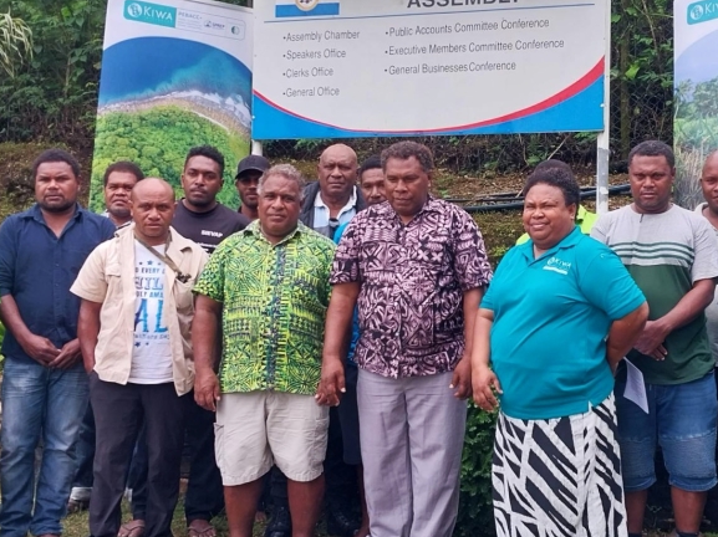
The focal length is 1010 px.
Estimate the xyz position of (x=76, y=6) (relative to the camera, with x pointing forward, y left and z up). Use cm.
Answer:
(865, 234, 219)

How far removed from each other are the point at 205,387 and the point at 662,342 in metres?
1.78

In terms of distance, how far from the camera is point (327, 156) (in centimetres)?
469

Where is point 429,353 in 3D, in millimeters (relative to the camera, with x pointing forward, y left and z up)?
(3776, -265, -316)

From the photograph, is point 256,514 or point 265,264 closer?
point 265,264

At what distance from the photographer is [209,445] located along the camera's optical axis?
15.1ft

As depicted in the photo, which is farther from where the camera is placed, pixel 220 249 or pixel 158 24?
pixel 158 24

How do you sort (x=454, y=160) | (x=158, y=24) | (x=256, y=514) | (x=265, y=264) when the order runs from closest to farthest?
(x=265, y=264), (x=256, y=514), (x=158, y=24), (x=454, y=160)

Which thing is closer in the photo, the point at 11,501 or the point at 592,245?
the point at 592,245

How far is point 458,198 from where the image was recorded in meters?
7.01

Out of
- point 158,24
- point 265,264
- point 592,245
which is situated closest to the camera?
point 592,245

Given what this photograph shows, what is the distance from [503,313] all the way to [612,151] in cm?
368

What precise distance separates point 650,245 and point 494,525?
4.55 feet

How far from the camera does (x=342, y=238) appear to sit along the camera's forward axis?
3.94 metres

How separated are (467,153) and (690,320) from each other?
376cm

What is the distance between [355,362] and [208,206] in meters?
1.21

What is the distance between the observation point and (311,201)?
4.88 metres

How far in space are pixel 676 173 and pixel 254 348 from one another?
99.1 inches

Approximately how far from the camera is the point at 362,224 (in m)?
3.92

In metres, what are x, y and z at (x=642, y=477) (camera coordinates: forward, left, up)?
(3.85, -1.09, -0.81)

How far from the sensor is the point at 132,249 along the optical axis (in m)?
4.32

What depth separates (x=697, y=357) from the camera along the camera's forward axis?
12.2 feet

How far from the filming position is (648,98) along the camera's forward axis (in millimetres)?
6746
